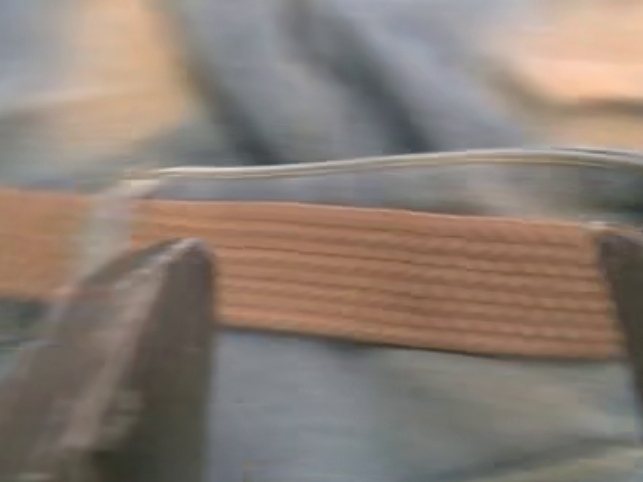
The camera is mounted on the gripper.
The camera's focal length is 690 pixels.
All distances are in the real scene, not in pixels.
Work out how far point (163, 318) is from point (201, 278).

2.0 centimetres.

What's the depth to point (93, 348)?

6.7 centimetres.

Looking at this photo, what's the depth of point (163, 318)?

7.5 centimetres.

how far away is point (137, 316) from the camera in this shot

7.1 centimetres.

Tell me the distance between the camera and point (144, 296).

7.4 centimetres.

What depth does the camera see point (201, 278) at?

9.5 centimetres.

